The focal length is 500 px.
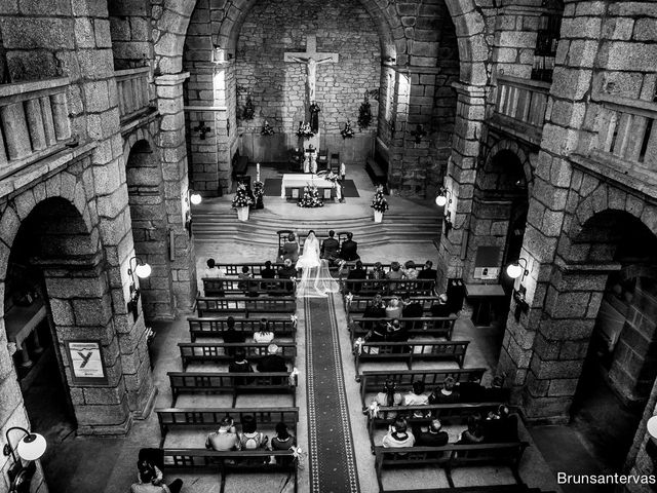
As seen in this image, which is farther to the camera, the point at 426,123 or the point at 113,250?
the point at 426,123

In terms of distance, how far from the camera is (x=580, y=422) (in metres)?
9.61

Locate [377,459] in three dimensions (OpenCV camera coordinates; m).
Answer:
(0.80, 3.50, 8.13)

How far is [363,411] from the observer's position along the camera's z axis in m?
9.53

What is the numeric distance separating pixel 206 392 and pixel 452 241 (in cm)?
708

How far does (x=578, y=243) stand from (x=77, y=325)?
8235 mm

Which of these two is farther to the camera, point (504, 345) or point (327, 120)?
point (327, 120)

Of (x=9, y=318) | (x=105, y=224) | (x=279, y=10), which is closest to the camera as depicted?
(x=105, y=224)

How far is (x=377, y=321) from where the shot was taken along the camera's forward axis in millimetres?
11508

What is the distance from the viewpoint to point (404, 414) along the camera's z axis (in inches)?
352

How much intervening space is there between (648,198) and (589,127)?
5.64 ft

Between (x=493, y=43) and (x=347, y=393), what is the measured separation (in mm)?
8194

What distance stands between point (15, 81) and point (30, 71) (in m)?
0.23

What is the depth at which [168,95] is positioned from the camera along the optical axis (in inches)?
423

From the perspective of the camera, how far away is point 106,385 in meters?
8.47

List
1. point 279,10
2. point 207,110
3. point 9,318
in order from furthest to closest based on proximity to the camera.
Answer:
point 279,10 → point 207,110 → point 9,318

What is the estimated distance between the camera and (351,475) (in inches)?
323

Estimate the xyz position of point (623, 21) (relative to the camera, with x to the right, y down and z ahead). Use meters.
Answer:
(4.13, -3.15, 6.92)

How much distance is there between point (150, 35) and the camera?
10.2 metres

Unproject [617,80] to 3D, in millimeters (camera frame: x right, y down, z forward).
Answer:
(4190, -2404, 7180)

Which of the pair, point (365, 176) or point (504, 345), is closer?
point (504, 345)

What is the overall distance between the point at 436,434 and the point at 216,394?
4458 millimetres

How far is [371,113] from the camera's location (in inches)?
954
